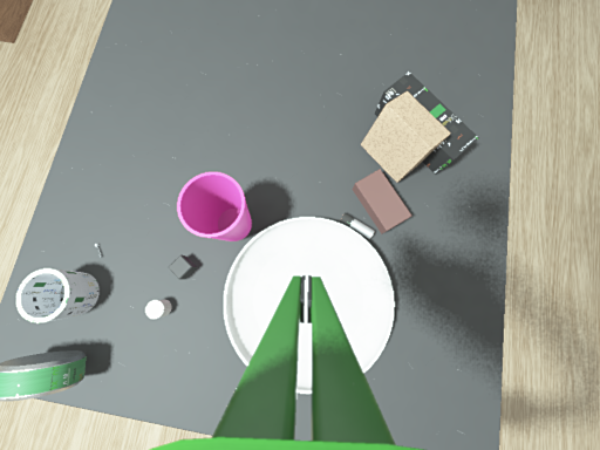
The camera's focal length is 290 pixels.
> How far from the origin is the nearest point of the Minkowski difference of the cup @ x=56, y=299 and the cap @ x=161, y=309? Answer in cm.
about 8.1 cm
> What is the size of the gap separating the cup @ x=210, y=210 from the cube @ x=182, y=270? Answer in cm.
about 5.2 cm
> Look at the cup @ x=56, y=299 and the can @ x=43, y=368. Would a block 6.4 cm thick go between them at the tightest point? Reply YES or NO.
NO
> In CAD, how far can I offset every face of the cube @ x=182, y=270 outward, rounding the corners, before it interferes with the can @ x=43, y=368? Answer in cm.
about 14.5 cm
